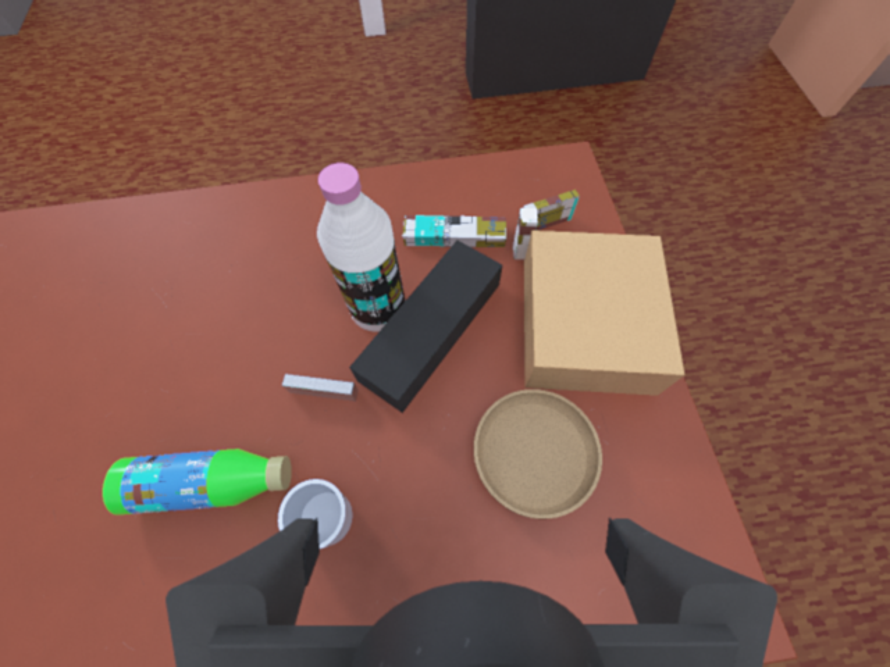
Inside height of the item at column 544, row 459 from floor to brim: 0.7 in
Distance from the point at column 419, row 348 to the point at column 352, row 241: 5.1 in
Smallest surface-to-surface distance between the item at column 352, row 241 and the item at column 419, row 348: 0.3 in
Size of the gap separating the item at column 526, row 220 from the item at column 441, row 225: 0.4 in
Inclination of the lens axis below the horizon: 64°
